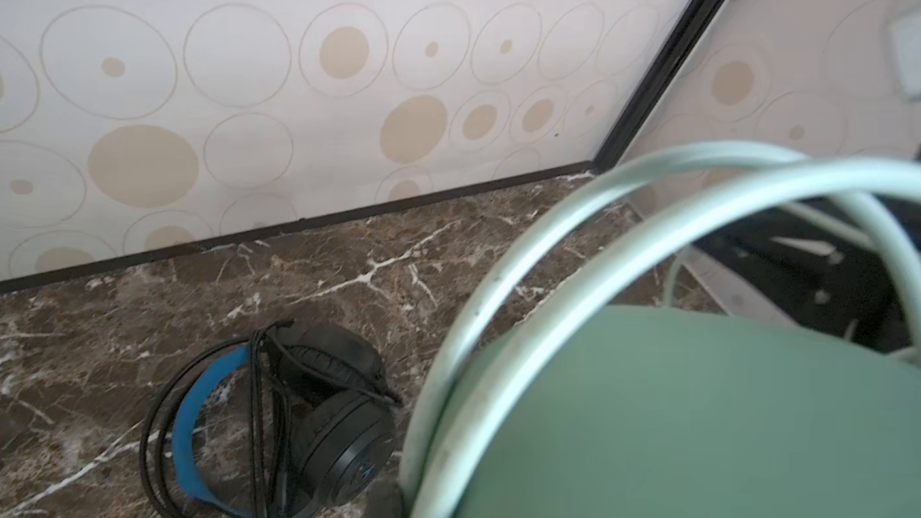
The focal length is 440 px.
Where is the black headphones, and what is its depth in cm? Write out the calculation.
Position in the image: (319, 363)
Edges: (147, 495), (384, 368)
Apparent span = sqrt((384 - 147)^2 + (495 - 368)^2) = 269 px
Real span: about 23.6 cm
Distance = focal length * real span / apparent span = 440 * 23.6 / 269 = 38.6 cm
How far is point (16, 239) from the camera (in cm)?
47.6
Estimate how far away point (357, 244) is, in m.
0.600
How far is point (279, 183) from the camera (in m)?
0.582
